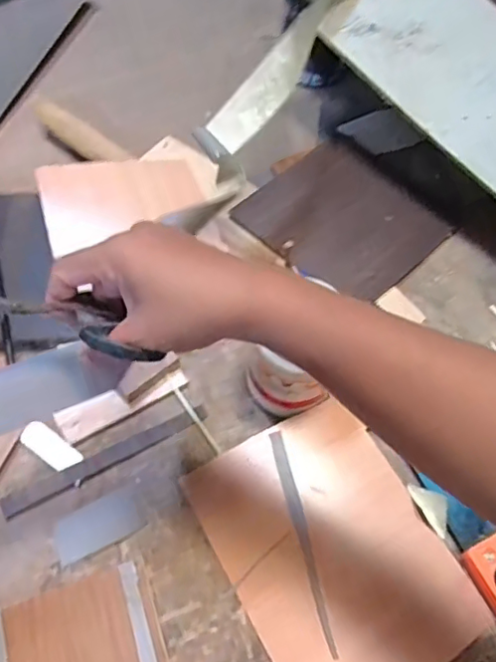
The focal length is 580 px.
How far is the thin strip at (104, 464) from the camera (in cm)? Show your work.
Edges: (1, 510), (193, 418)
Physical size ~ 19.1 cm
Size in the image = sqrt((193 - 1)**2 + (510 - 418)**2) = 213 px
Depth = focal length * physical size / size in the image = 580 * 19.1 / 213 = 52.0 cm
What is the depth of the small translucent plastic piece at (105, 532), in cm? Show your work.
Edges: (54, 547), (138, 505)
Physical size ~ 8.0 cm
Size in the image = sqrt((138 - 54)**2 + (547 - 505)**2) = 94 px
Depth = focal length * physical size / size in the image = 580 * 8.0 / 94 = 49.4 cm
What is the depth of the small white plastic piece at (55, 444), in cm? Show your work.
Edges: (25, 427), (73, 465)
Physical size ~ 5.5 cm
Size in the image = sqrt((73 - 25)**2 + (465 - 427)**2) = 61 px
Depth = focal length * physical size / size in the image = 580 * 5.5 / 61 = 52.3 cm
